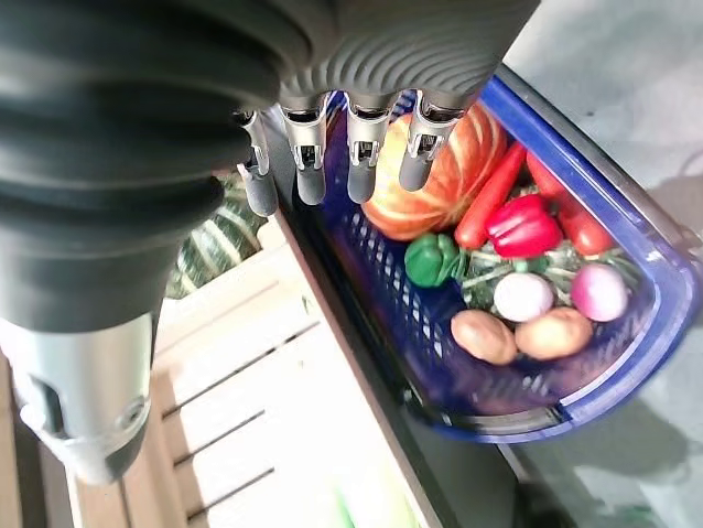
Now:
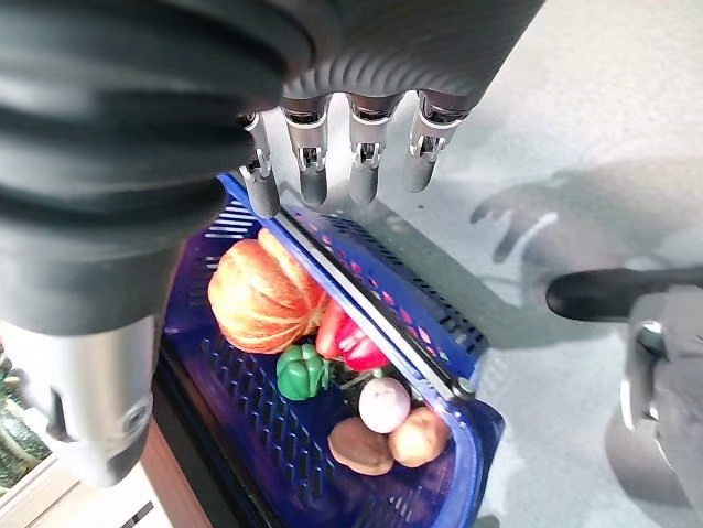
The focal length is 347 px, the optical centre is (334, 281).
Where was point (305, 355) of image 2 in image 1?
[441, 244]
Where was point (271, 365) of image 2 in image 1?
[402, 250]
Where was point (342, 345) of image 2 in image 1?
[492, 231]
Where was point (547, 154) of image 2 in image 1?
out of view
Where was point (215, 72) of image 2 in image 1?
on the gripper
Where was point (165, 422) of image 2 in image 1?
[319, 270]
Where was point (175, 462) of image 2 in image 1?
[329, 301]
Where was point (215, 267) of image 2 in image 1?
hidden
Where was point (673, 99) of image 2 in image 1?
out of view
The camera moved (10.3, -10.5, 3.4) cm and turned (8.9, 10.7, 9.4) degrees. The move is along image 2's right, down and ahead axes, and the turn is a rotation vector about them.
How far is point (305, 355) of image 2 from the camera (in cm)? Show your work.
In image 1: (441, 244)
Lens distortion: small
Without the rotation = (441, 244) rotated by (-8.9, -10.7, -9.4) degrees = (370, 287)
Disparity in y = 287 - 355 = -68 px
Pixels from centre = 287 - 281 = 6 px
Depth = (focal length · move down - pixels from centre · move ahead) / disparity = (347 · (-10.5) - 6 · 3.4) / (-68) = (-3643.5 - 20.4) / (-68) = -3663.9 / (-68) = 53.9 cm
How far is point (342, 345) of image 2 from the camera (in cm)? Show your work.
In image 1: (492, 231)
Lens distortion: small
Without the rotation = (492, 231) rotated by (-8.9, -10.7, -9.4) degrees = (413, 268)
Disparity in y = 268 - 345 = -77 px
Pixels from centre = 268 - 281 = -13 px
Depth = (focal length · move down - pixels from centre · move ahead) / disparity = (347 · (-10.5) - (-13) · 3.4) / (-77) = (-3643.5 - (-44.2)) / (-77) = -3599.3 / (-77) = 46.7 cm
